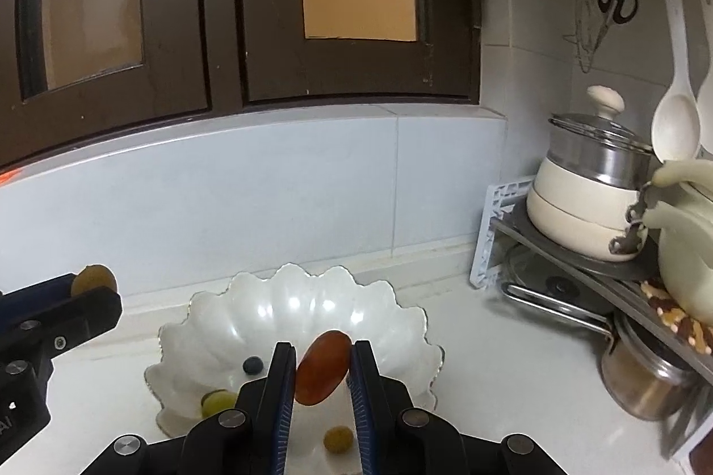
### Is `depth(the blueberry at pixel x=252, y=366) - depth(the red oval tomato at pixel x=322, y=366)` negative or positive?
positive

### Using a depth slice that isolates whichever of the blueberry at pixel x=252, y=366 and the red oval tomato at pixel x=322, y=366 is nearer, would the slice contain the red oval tomato at pixel x=322, y=366?
yes

